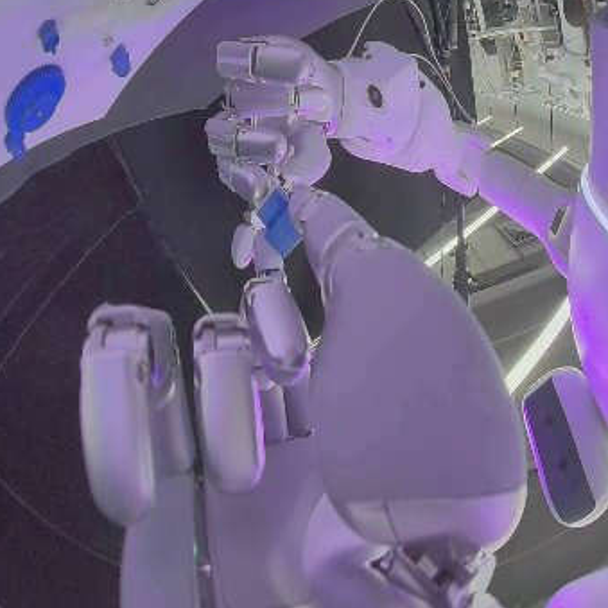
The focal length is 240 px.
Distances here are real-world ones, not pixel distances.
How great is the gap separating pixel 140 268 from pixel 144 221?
0.140m

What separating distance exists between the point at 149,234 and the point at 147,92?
1.956 ft

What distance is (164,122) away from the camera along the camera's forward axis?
2.225 feet

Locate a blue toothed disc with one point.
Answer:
(34, 97)

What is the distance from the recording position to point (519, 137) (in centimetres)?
275.1

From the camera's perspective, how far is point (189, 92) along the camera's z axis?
394mm

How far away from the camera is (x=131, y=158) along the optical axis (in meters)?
0.686

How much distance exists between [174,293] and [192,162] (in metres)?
0.389

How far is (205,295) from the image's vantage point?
0.945 m

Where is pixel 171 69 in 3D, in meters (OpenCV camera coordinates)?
(-0.207, -0.275, 0.266)

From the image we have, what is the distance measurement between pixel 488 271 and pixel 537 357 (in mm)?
1667

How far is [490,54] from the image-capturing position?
1.781 m

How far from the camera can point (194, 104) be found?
1.595 ft

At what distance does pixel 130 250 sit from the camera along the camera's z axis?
0.707 m

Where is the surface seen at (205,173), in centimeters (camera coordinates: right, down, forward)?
(-36.3, -37.3, 79.0)
